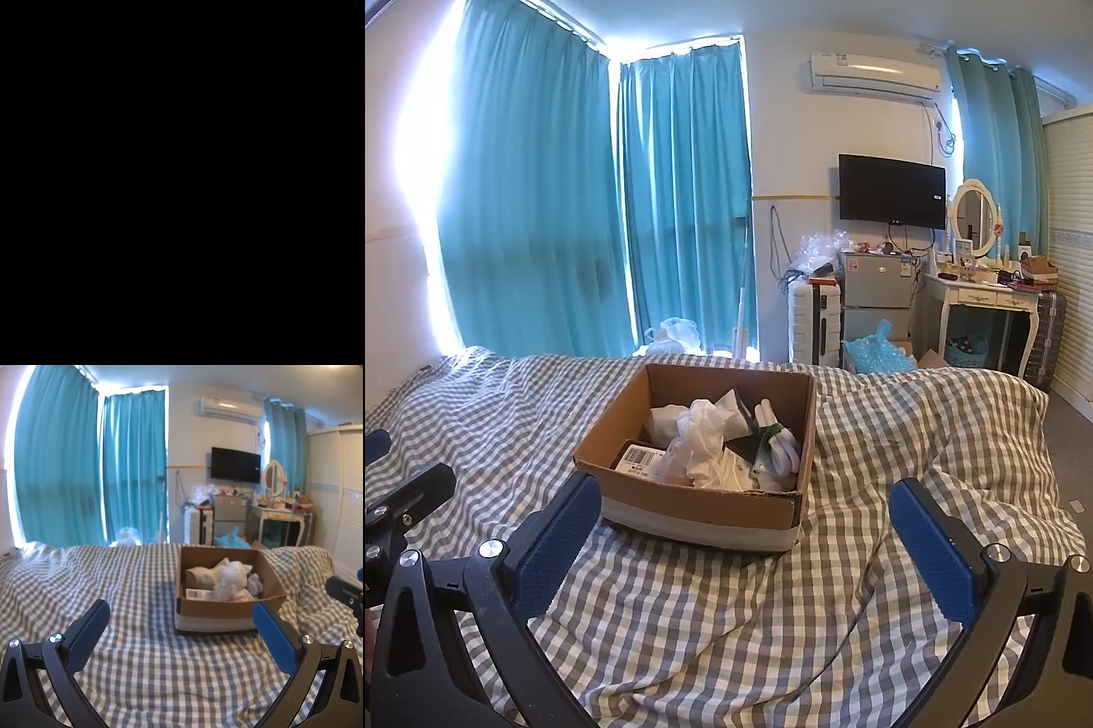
how far past the barcode label near (639,460) is the small fridge near (876,292), depth-wise
(Unit: millimeters) Just the number. -> 1398
depth from camera for the white suitcase near (814,323)
(Unit: millimeters) Just the number. -> 1844
Camera distance of the cardboard box near (692,504) (millimeters)? Just the number. -> 275
How far away from the viewer does the grey-and-white checked bedspread near (888,438) sit (millimeters)? Just the number. -> 380
Could you work out the distance between the white suitcase near (814,323) and the cardboard box near (692,504) (millimeters)? Just the number. -> 1684
Work out how far the spot at (556,240) is from the camera's viewpoint. (Unit: millimeters) Just the number. -> 1576
Pick the nearer of the spot at (839,412) and the spot at (807,227). -> spot at (839,412)
